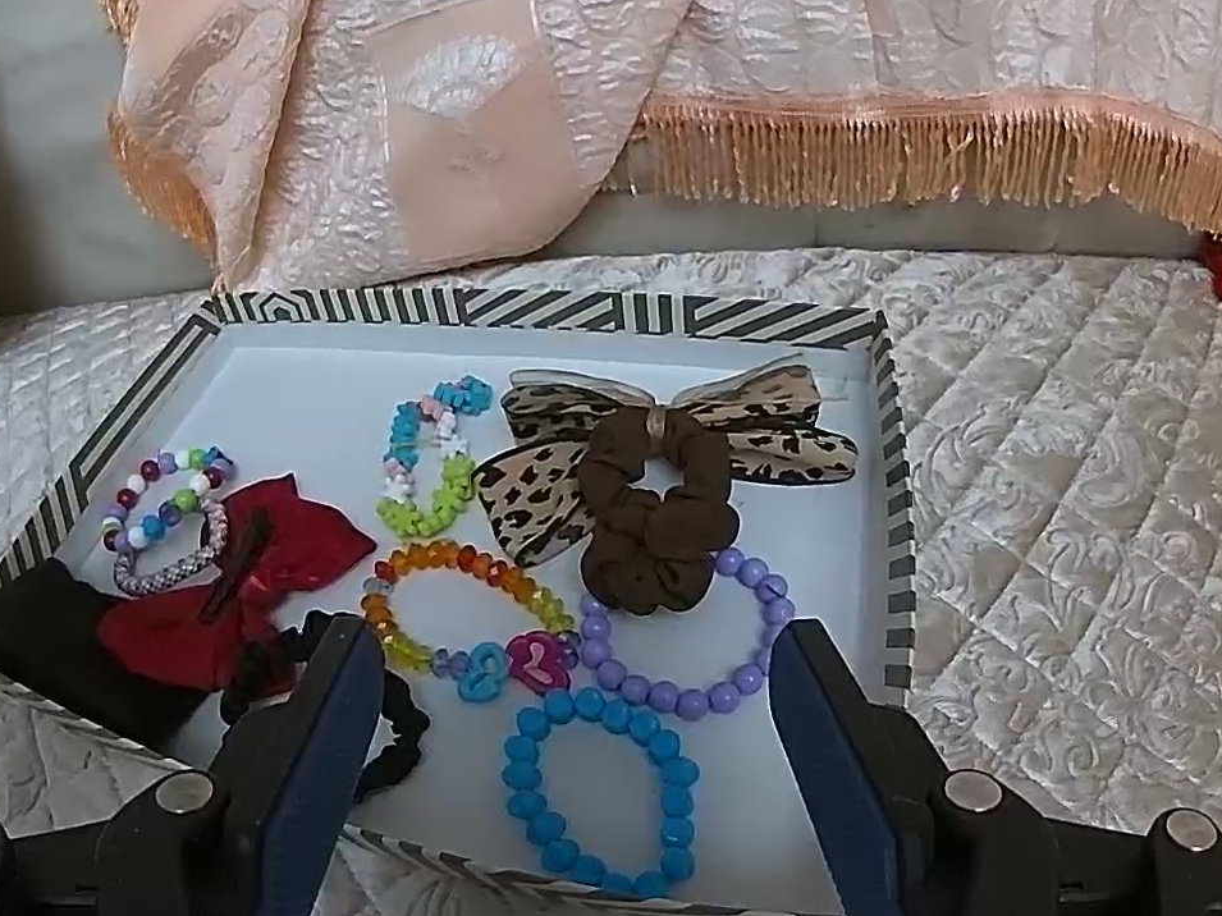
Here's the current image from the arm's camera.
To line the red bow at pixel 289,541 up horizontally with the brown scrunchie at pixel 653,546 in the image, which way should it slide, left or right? right
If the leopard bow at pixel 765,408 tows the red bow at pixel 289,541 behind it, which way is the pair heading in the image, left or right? right
